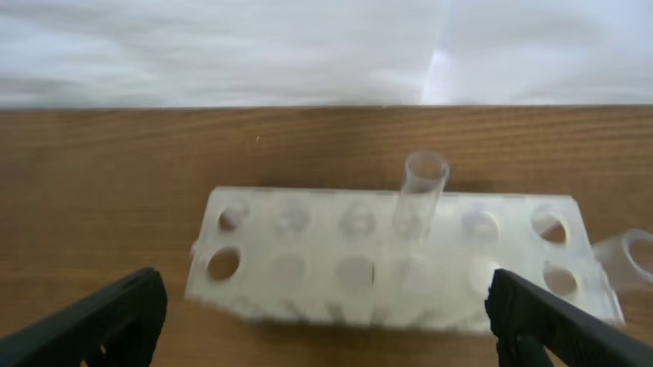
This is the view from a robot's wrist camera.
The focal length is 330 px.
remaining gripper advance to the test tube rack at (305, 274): 40mm
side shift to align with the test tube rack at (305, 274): 13mm to the left
